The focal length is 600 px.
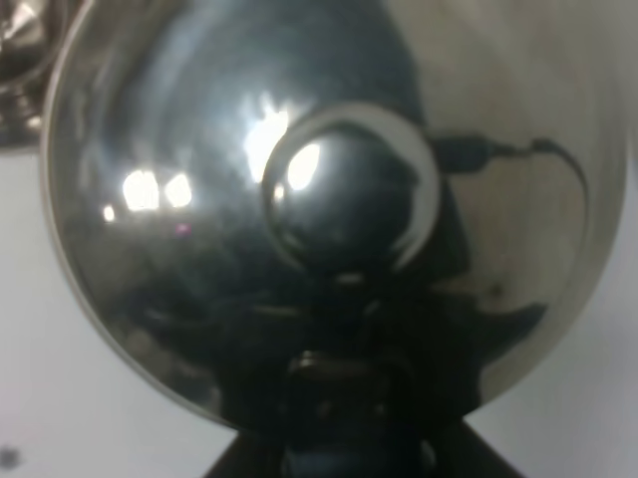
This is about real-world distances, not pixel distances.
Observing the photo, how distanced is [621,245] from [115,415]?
284 millimetres

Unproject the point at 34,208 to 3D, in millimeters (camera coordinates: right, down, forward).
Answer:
(-118, -14, 253)

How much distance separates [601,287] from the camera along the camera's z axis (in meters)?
0.342

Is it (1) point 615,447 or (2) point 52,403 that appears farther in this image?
(1) point 615,447

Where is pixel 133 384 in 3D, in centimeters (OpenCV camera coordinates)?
(-8.1, 6.2, 26.6)

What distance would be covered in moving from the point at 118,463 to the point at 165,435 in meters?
0.022

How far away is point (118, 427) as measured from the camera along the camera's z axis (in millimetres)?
264

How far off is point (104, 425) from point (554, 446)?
0.236m

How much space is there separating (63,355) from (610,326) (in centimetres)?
28.8

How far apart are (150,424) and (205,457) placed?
1.18 inches

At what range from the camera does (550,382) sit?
333 millimetres

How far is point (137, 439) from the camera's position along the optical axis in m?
0.267

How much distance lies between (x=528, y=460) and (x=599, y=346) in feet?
0.249

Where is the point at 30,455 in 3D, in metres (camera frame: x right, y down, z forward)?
(-0.120, 0.089, 0.254)

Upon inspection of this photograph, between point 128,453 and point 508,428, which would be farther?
point 508,428

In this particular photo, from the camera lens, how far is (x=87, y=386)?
0.853 ft

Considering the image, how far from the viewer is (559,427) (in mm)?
335

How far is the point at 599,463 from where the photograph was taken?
34.5 centimetres

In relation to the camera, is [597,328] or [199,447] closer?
[199,447]

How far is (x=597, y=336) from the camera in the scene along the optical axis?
34.2 cm

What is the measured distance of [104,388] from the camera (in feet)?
0.860
